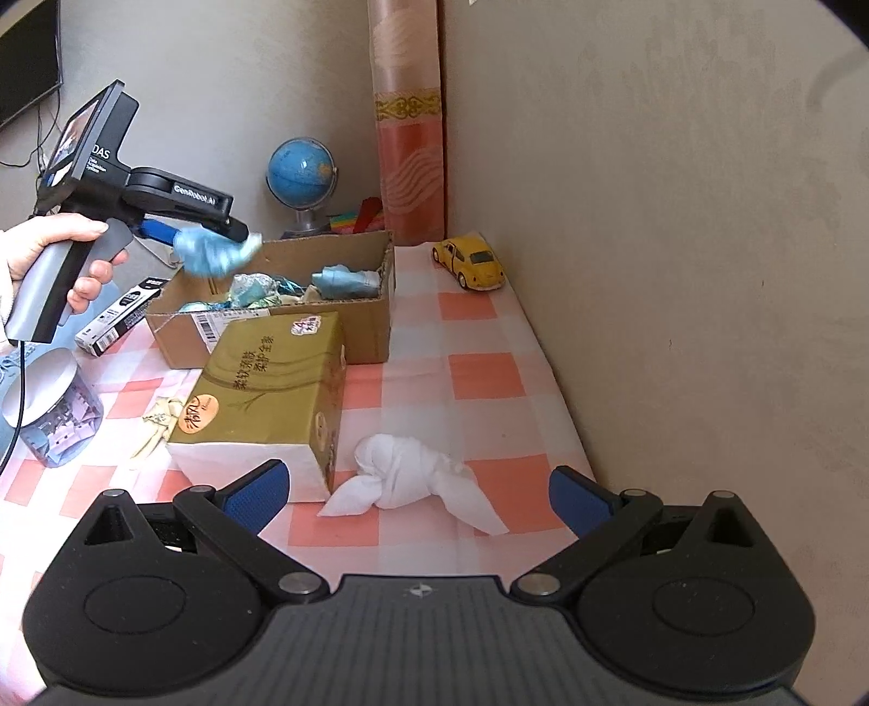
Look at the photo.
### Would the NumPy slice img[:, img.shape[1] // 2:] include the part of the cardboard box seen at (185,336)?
no

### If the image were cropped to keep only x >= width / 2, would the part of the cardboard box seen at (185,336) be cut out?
yes

